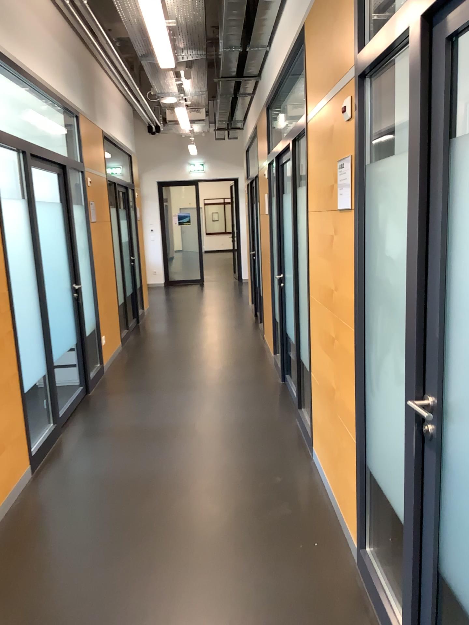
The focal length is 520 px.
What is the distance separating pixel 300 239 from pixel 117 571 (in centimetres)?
244

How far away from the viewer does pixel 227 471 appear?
127 inches

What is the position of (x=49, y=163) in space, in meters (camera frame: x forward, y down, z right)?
(4.07, -1.11, -1.44)

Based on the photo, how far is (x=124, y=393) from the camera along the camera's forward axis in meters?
4.75

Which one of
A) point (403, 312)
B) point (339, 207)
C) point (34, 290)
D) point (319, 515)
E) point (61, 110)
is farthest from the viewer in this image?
point (61, 110)

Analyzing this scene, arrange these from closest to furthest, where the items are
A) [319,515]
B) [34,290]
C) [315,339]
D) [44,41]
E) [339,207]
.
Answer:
[339,207]
[319,515]
[315,339]
[34,290]
[44,41]

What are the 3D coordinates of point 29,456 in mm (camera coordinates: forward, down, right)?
(3273, 949, -1283)

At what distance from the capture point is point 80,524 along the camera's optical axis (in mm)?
2719

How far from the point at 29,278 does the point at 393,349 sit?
2.41 metres

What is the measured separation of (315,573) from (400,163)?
1.75 metres

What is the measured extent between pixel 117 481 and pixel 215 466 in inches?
23.8

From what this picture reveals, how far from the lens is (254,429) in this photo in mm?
3824

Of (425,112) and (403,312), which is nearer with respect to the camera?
(425,112)

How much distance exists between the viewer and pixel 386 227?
5.86 feet

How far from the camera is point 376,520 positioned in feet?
6.74

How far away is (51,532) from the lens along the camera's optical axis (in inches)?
105

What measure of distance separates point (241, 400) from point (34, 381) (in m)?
1.77

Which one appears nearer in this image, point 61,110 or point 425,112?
point 425,112

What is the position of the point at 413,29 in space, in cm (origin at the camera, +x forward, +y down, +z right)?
(140, -74, 48)

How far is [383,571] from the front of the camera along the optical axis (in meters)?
1.93

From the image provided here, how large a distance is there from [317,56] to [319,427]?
202 cm

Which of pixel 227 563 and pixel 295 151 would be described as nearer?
pixel 227 563

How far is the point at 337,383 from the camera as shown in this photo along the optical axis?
257 cm
